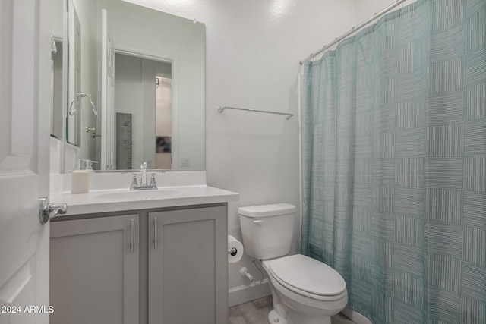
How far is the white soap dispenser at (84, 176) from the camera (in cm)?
117.3
